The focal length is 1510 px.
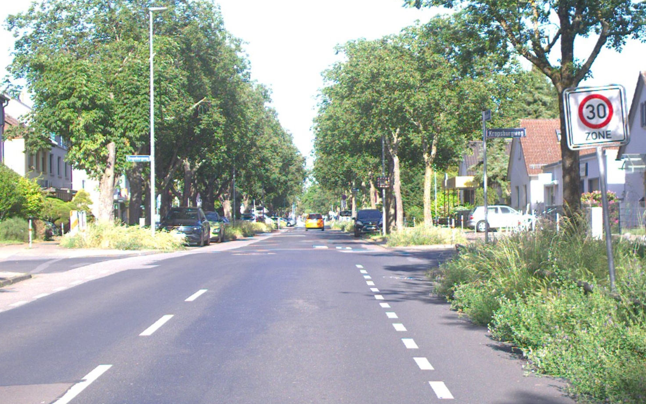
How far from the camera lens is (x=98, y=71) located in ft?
179

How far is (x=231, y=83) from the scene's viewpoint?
70.9 metres

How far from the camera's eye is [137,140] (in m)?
55.9

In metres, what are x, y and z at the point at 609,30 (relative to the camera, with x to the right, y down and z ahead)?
(5.94, -3.54, 31.33)

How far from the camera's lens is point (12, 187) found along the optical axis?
6540 cm

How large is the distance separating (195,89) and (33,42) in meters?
7.16

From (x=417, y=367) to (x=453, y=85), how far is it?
124 ft

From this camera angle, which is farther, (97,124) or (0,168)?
(0,168)

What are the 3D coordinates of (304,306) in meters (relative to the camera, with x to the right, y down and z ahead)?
(-0.27, 1.51, 21.97)

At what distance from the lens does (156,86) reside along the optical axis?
5578 cm

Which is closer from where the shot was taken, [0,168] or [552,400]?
[552,400]

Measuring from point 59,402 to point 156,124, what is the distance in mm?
44314

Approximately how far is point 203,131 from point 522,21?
138 feet

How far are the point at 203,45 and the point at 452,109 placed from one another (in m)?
15.6

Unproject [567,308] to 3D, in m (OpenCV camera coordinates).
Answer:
(2.63, 1.14, 16.21)

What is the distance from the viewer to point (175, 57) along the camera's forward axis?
2224 inches

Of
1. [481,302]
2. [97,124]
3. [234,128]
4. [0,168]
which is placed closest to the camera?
[481,302]

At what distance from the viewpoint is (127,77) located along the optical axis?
5650cm

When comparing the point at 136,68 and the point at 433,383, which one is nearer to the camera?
the point at 433,383

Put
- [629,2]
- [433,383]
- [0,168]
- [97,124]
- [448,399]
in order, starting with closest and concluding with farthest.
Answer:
1. [448,399]
2. [433,383]
3. [629,2]
4. [97,124]
5. [0,168]

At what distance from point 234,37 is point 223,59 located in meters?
1.48

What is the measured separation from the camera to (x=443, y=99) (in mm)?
51184

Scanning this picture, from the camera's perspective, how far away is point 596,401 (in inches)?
453
